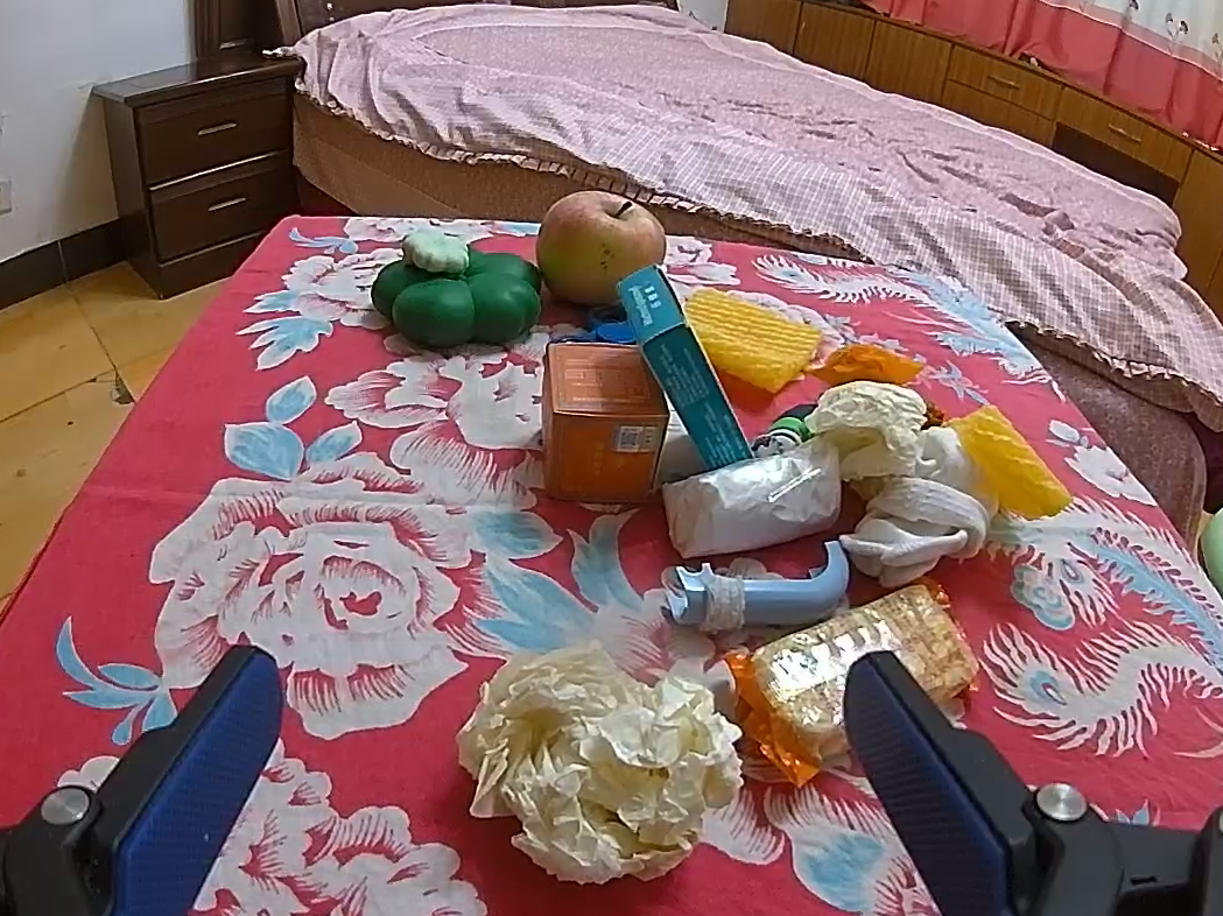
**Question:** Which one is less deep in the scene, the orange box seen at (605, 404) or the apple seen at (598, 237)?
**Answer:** The orange box

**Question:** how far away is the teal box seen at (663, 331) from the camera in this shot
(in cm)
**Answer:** 24.2 cm

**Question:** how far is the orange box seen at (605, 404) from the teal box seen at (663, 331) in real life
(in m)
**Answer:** 0.038 m

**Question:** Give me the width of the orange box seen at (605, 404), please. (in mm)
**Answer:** 46 mm

